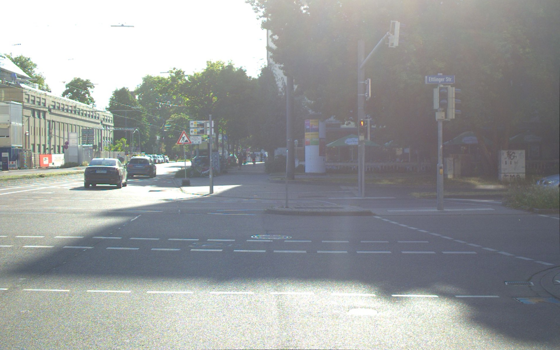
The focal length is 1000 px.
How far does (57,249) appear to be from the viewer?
52.7 ft

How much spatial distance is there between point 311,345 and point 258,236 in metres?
10.8

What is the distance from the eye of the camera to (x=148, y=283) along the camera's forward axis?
12.4m

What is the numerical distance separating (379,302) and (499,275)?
10.8 ft

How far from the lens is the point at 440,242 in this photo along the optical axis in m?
18.3

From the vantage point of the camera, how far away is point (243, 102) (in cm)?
7624

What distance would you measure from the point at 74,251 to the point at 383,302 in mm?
6550

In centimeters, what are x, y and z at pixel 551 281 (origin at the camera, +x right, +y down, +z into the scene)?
(356, 142, 1303)

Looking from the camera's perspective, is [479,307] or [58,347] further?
[479,307]

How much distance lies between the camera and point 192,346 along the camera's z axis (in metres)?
8.25

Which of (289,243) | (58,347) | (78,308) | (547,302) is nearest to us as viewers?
(58,347)

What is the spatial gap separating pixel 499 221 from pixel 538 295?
1102 cm

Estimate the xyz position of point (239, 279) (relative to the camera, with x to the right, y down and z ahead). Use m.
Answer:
(-0.49, 1.38, 12.84)

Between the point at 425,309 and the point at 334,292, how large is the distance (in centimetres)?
159

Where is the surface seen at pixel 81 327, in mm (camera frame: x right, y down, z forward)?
(-1794, 1413, 9134)

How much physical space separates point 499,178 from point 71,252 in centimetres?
3459

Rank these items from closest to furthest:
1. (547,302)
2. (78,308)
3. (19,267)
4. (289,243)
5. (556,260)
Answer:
1. (78,308)
2. (547,302)
3. (19,267)
4. (556,260)
5. (289,243)

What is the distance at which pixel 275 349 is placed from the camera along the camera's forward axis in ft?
27.1

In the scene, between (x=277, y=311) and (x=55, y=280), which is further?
(x=55, y=280)

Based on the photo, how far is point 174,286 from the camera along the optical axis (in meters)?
12.0

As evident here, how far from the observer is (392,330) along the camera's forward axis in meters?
9.27

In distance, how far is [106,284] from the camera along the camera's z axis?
12166 mm

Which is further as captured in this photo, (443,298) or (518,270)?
(518,270)
